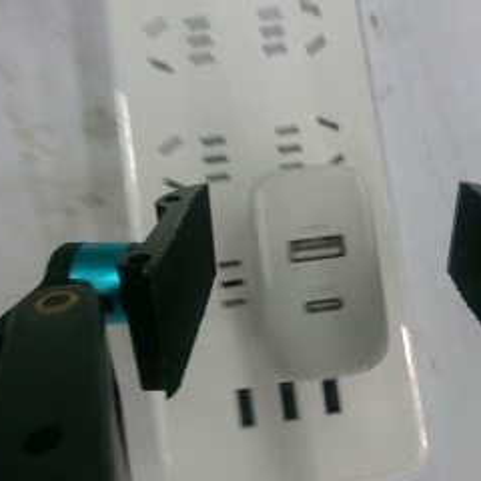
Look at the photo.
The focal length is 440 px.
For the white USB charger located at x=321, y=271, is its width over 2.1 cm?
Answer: Yes.
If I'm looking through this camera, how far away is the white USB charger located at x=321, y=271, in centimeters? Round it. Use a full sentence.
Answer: The estimated depth of the white USB charger located at x=321, y=271 from the camera is 14 cm.
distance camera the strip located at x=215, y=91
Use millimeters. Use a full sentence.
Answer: From where the picture was taken, the strip located at x=215, y=91 is about 144 mm away.
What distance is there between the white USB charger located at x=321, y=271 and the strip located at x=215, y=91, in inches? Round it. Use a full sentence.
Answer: The real-world distance between the white USB charger located at x=321, y=271 and the strip located at x=215, y=91 is approximately 3 in.
